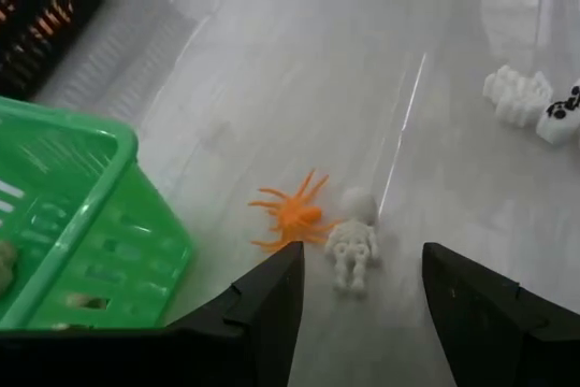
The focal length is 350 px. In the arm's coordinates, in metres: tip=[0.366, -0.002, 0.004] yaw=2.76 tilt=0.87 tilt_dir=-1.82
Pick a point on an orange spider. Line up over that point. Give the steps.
Orange spider: at (295, 214)
Where the gripper would land: (365, 258)
Offset right in the picture ≈ -0.024 m
Offset up in the picture ≈ 0.019 m
Picture right, in the arm's axes = (cos(yaw), sin(yaw)) = (cos(2.76), sin(2.76)) = (-0.928, 0.372)
Picture up, in the arm's axes = (-sin(yaw), cos(yaw)) = (-0.372, -0.928)
Move = offset right × picture right + offset up × picture up = -0.024 × (-0.928, 0.372) + 0.019 × (-0.372, -0.928) = (0.015, -0.027) m
Goal = tip + move = (0.366, -0.002) + (0.015, -0.027) = (0.381, -0.029) m
Distance to move = √(0.015² + (-0.027)²) = 0.031 m
Lined up before the move (within 0.02 m)? 0.031 ≥ 0.02, so no
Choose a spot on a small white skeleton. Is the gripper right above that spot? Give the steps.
Small white skeleton: at (352, 243)
Where the gripper would land: (365, 258)
Offset right in the picture ≈ -0.004 m
Offset up in the picture ≈ 0.006 m
Picture right, in the arm's axes = (cos(yaw), sin(yaw)) = (cos(2.76), sin(2.76)) = (-0.928, 0.372)
Picture up, in the arm's axes = (-sin(yaw), cos(yaw)) = (-0.372, -0.928)
Move = offset right × picture right + offset up × picture up = -0.004 × (-0.928, 0.372) + 0.006 × (-0.372, -0.928) = (0.001, -0.007) m
Goal = tip + move = (0.366, -0.002) + (0.001, -0.007) = (0.367, -0.009) m
Distance to move = √(0.001² + (-0.007)²) = 0.007 m
Lined up (within 0.02 m)? 0.007 < 0.02, so yes
